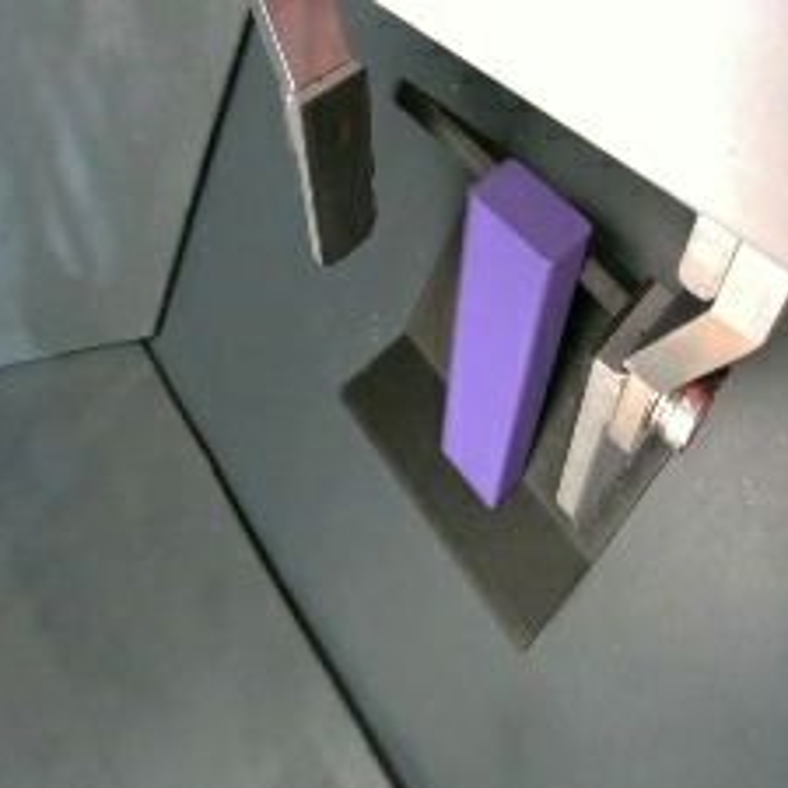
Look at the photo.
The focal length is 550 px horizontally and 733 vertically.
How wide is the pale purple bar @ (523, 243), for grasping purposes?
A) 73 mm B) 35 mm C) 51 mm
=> B) 35 mm
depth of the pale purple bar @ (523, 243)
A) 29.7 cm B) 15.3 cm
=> B) 15.3 cm
